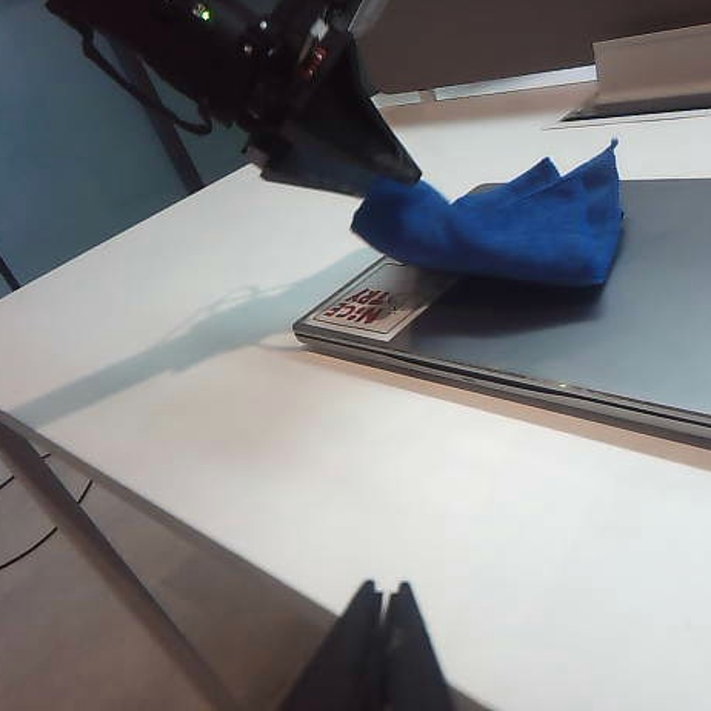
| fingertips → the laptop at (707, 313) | 29.4 cm |
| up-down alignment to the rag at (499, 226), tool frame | 9.9 cm down |
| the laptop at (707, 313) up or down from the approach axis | down |
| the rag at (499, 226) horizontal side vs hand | right |
